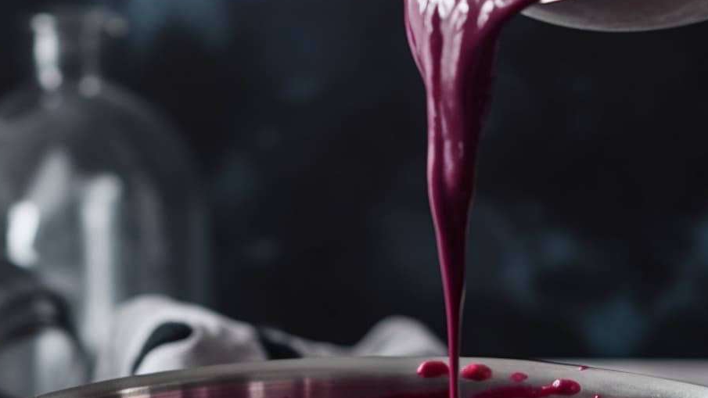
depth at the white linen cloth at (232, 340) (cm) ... 111
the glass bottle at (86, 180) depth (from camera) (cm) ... 134
